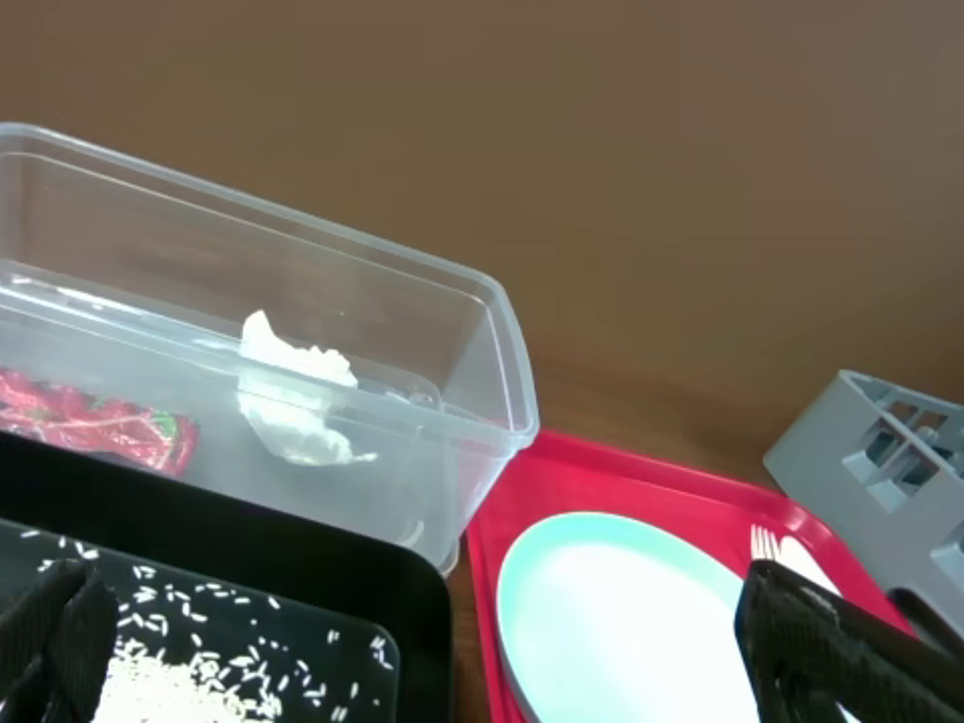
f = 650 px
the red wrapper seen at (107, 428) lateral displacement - Left 0.16 metres
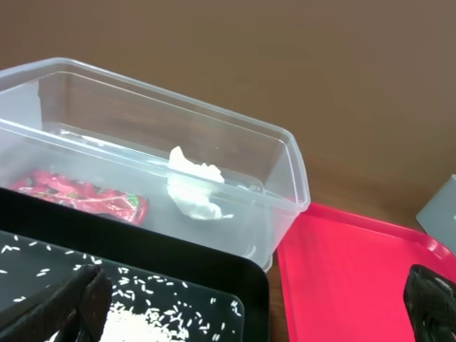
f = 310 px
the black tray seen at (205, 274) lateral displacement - Left 0.05 metres
